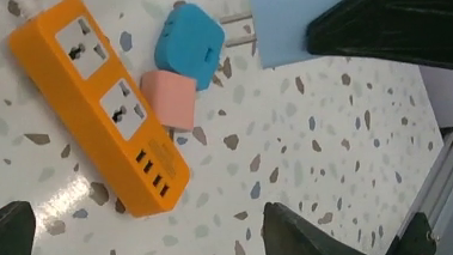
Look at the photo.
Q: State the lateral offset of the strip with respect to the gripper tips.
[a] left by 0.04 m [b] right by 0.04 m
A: a
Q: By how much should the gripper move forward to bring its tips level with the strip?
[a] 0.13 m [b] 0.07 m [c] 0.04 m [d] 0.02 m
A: a
